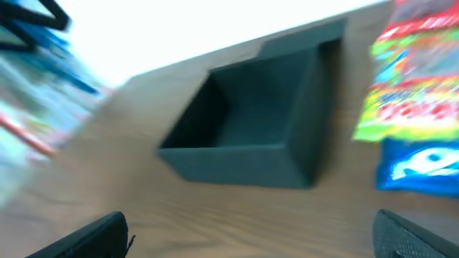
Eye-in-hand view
> How long is a straight line from the fingertips to the red packet seen at <420, 15>, in centimetres? No need to be exact. Leave out the unit.
42
